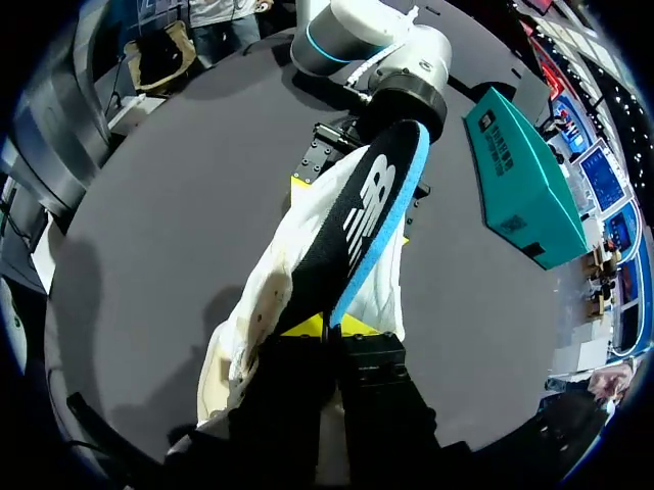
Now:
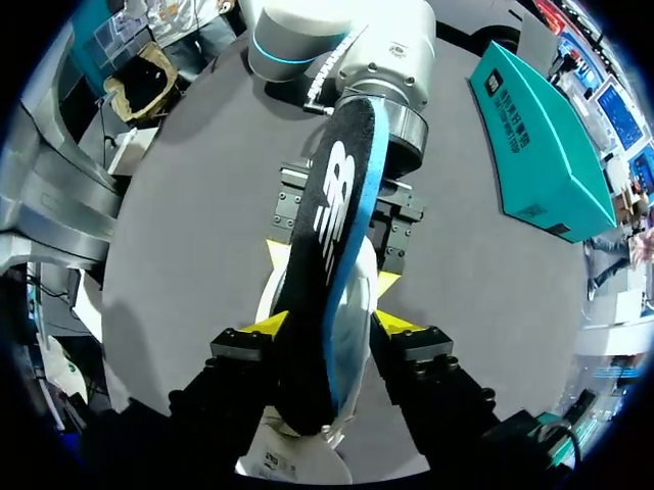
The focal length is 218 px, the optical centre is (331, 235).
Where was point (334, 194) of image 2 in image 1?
moved
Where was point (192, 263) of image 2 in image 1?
[189, 205]
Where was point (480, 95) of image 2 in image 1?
[473, 131]
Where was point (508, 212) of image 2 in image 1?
[490, 225]
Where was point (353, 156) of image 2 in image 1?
moved
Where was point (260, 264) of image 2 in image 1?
[265, 217]
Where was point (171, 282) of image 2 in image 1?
[158, 220]
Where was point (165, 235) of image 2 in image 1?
[165, 174]
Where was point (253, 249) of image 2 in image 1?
[261, 202]
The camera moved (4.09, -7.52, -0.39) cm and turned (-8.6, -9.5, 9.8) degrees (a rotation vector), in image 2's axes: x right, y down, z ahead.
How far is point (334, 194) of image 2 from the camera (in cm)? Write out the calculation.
In image 1: it moved, so can't triangulate
Depth by eye ≈ 10.1 cm
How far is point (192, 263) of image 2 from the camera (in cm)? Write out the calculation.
In image 1: (189, 205)
Lens distortion: too large to triangulate
Depth by eye ≈ 22.4 cm
